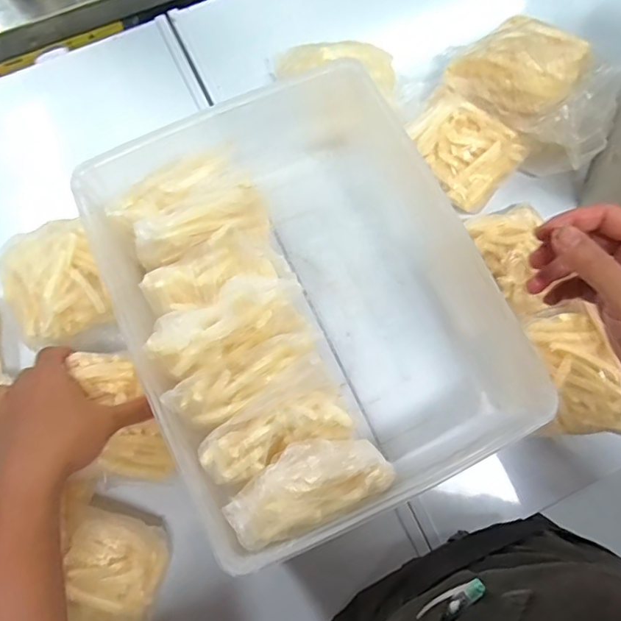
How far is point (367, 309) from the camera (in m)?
0.41
